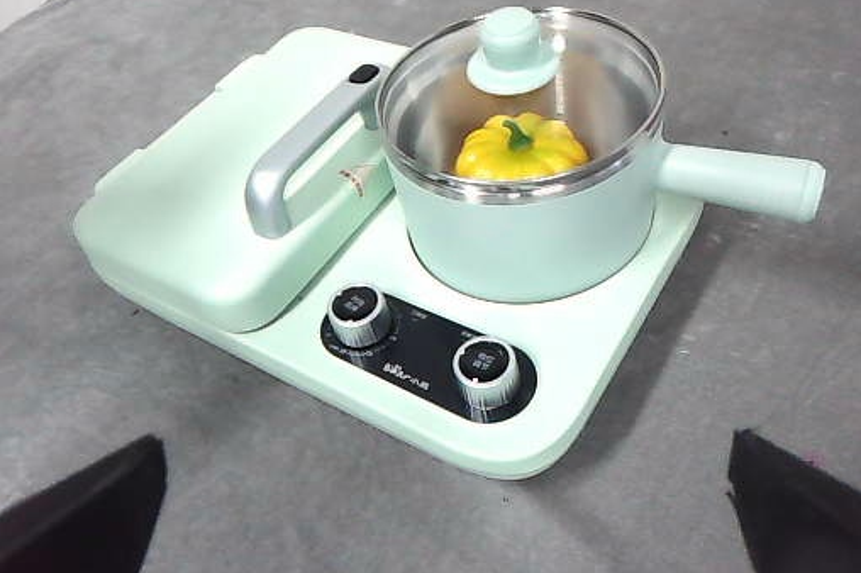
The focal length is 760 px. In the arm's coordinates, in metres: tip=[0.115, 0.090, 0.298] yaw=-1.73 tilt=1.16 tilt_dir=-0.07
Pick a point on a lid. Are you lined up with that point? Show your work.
Lid: pixel (521, 82)
Spot straight below the gripper: below the image
Offset right in the image ≈ 0.017 m
Offset up in the image ≈ 0.288 m
Image right, in the arm's axes = (cos(yaw), sin(yaw)) = (cos(-1.73), sin(-1.73)) = (-0.159, -0.987)
Image up, in the arm's axes = (-sin(yaw), cos(yaw)) = (0.987, -0.159)
Move = offset right × image right + offset up × image up = 0.017 × (-0.159, -0.987) + 0.288 × (0.987, -0.159) = (0.282, -0.063) m
Target = tip + move = (0.115, 0.090) + (0.282, -0.063) = (0.397, 0.027) m
Length of the move = √(0.282² + (-0.063)²) = 0.289 m
Lined up (within 0.02 m)? 0.289 ≥ 0.02, so no
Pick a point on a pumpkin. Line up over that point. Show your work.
Pumpkin: pixel (521, 148)
Spot straight below the gripper: below the image
Offset right in the image ≈ 0.011 m
Offset up in the image ≈ 0.299 m
Image right, in the arm's axes = (cos(yaw), sin(yaw)) = (cos(-1.73), sin(-1.73)) = (-0.159, -0.987)
Image up, in the arm's axes = (-sin(yaw), cos(yaw)) = (0.987, -0.159)
Move = offset right × image right + offset up × image up = 0.011 × (-0.159, -0.987) + 0.299 × (0.987, -0.159) = (0.293, -0.058) m
Target = tip + move = (0.115, 0.090) + (0.293, -0.058) = (0.408, 0.032) m
Length of the move = √(0.293² + (-0.058)²) = 0.299 m
Already lined up (within 0.02 m)? 0.299 ≥ 0.02, so no
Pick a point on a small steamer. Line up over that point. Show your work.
Small steamer: pixel (526, 234)
Spot straight below the gripper: below the image
Offset right in the image ≈ 0.008 m
Offset up in the image ≈ 0.228 m
Image right, in the arm's axes = (cos(yaw), sin(yaw)) = (cos(-1.73), sin(-1.73)) = (-0.159, -0.987)
Image up, in the arm's axes = (-sin(yaw), cos(yaw)) = (0.987, -0.159)
Move = offset right × image right + offset up × image up = 0.008 × (-0.159, -0.987) + 0.228 × (0.987, -0.159) = (0.224, -0.044) m
Target = tip + move = (0.115, 0.090) + (0.224, -0.044) = (0.339, 0.046) m
Length of the move = √(0.224² + (-0.044)²) = 0.228 m
Already lined up (within 0.02 m)? 0.228 ≥ 0.02, so no
